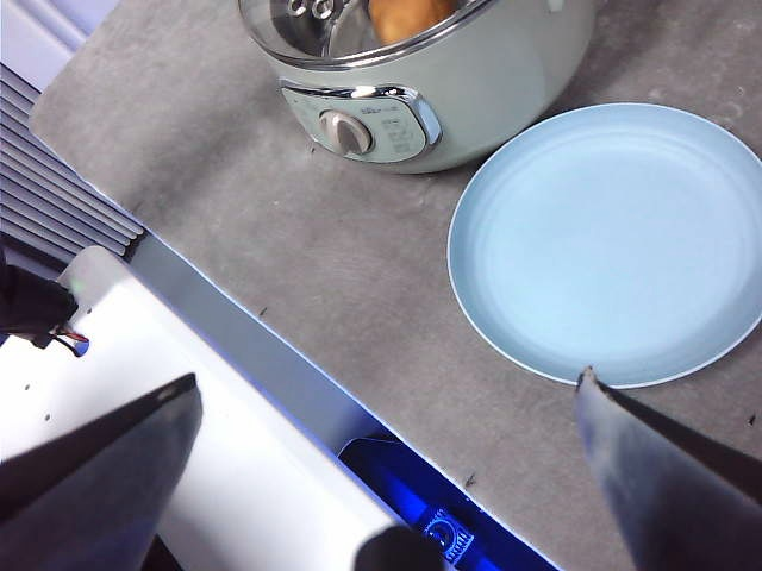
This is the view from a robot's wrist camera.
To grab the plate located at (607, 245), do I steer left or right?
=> right
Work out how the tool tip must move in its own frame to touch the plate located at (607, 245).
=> right by 14.5 cm / down by 3.4 cm / forward by 22.8 cm
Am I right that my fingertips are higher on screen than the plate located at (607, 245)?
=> no
